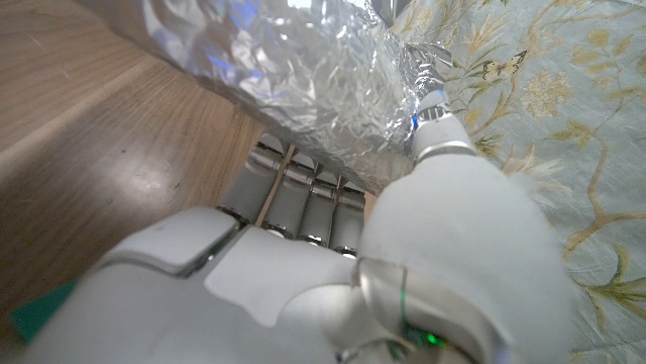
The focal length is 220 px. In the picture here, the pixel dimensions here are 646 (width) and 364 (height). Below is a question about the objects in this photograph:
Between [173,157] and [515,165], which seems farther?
[515,165]

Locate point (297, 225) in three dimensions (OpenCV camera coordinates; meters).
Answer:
(-0.014, 0.015, 0.103)

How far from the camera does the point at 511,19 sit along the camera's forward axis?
1.704 feet

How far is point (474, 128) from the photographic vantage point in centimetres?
52.4

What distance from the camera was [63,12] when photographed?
9.12 inches

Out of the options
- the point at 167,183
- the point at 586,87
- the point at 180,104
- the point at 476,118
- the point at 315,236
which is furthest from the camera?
the point at 476,118

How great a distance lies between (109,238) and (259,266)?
16.7cm

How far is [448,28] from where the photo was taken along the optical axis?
67.6 centimetres

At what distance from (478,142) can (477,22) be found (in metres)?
0.323

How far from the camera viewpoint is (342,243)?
0.105 metres

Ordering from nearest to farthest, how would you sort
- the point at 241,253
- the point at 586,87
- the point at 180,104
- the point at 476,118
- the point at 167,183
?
1. the point at 241,253
2. the point at 167,183
3. the point at 180,104
4. the point at 586,87
5. the point at 476,118

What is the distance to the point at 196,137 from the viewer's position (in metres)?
0.260

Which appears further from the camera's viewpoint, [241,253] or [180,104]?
[180,104]

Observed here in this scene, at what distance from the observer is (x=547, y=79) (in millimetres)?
428

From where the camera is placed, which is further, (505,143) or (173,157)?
(505,143)

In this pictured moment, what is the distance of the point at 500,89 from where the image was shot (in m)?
0.496

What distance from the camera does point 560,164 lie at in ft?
1.258

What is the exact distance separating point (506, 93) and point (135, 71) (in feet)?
2.130

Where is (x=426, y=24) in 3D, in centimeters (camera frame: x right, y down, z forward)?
(35.6, -54.6, 80.4)

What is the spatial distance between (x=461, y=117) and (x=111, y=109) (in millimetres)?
648

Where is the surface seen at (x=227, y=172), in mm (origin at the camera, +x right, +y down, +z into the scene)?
(-117, -19, 263)

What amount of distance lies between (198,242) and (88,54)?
29.5 centimetres

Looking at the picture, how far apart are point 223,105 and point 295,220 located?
0.942ft
